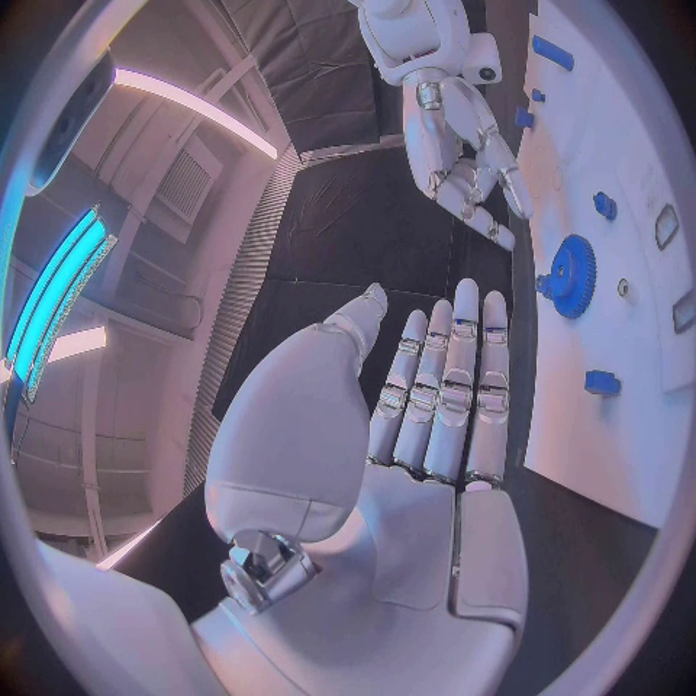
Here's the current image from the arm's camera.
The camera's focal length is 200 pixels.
Relative to the camera, the surface at (377, 150) sits at a depth of 952 millimetres.
Of the surface at (524, 361) and the surface at (347, 290), the one in front from the camera's view is the surface at (524, 361).
From where the picture was taken, the surface at (489, 244) is about 628 millimetres away.
The distance between the lens and the surface at (210, 432) is 1078 millimetres.
The segment joining the surface at (524, 361) and the surface at (239, 292) has a length of 1445 millimetres.
From where the picture was taken, the surface at (303, 160) is about 1214 millimetres away.
The surface at (239, 292) appears at a camera distance of 1202 millimetres.
